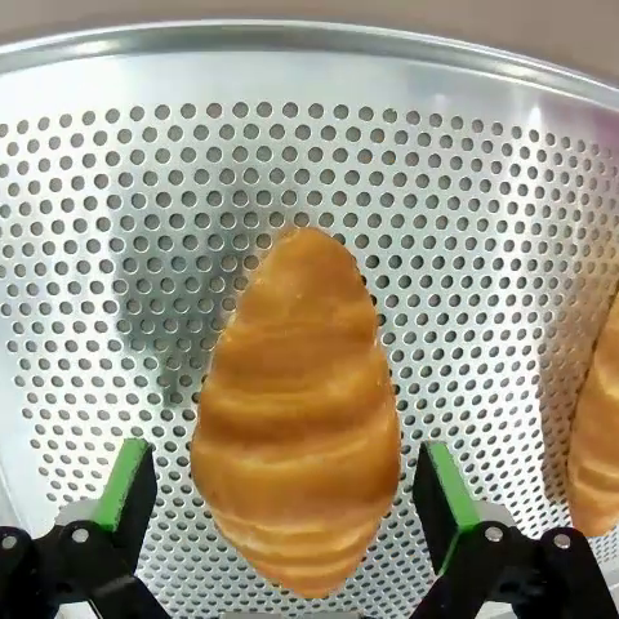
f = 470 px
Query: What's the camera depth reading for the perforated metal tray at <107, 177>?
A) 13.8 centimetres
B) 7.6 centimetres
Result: A
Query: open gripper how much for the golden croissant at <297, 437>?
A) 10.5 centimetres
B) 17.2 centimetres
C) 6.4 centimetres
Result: C
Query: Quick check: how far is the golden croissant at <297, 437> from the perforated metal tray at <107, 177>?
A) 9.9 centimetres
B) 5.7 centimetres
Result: A
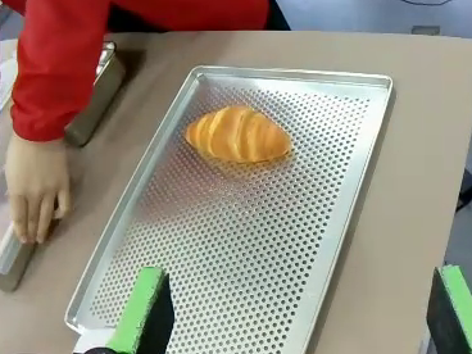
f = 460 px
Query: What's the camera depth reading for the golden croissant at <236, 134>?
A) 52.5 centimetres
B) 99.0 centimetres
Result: A
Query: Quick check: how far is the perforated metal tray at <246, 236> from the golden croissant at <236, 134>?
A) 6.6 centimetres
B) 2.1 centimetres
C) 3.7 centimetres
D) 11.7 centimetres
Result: D
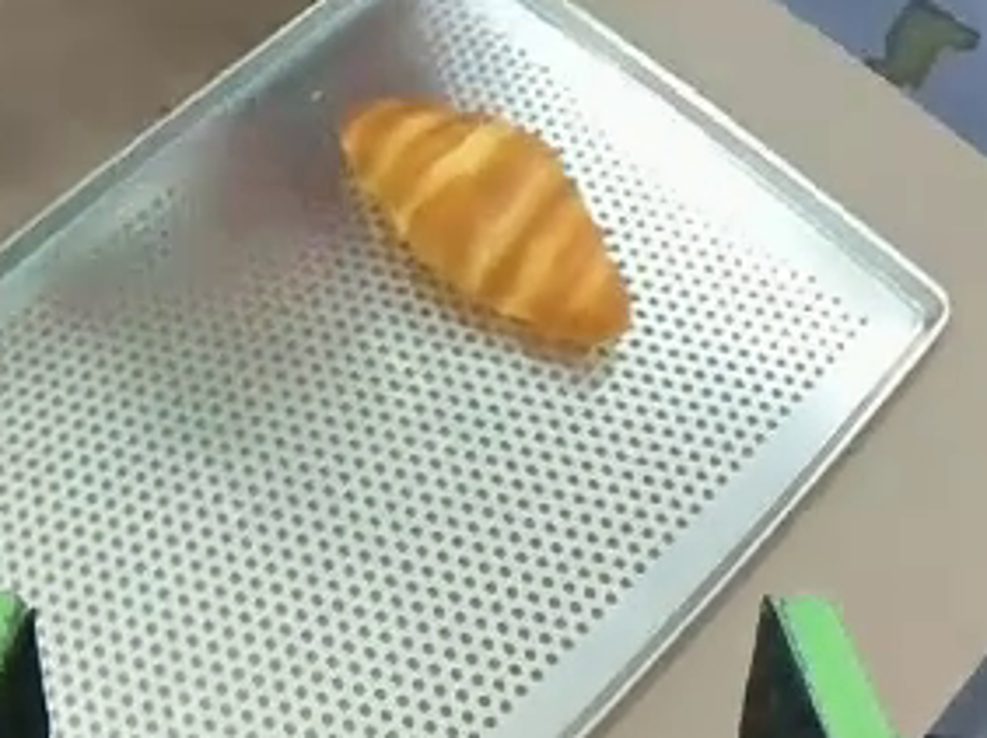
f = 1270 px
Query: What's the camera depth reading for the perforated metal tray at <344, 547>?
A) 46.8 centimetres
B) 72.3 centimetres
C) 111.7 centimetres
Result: A
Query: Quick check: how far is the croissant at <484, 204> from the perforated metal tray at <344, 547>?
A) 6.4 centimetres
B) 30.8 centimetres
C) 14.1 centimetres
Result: C
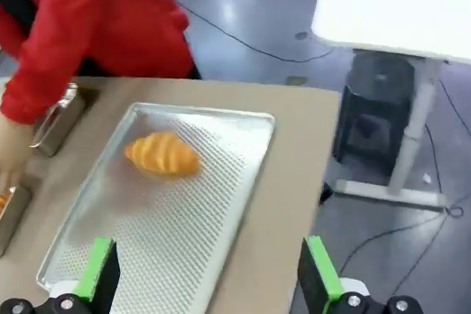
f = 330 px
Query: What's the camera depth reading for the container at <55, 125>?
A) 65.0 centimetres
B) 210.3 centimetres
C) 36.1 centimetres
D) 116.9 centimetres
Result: A
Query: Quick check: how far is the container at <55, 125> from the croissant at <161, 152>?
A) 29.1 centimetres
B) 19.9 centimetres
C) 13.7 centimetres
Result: A
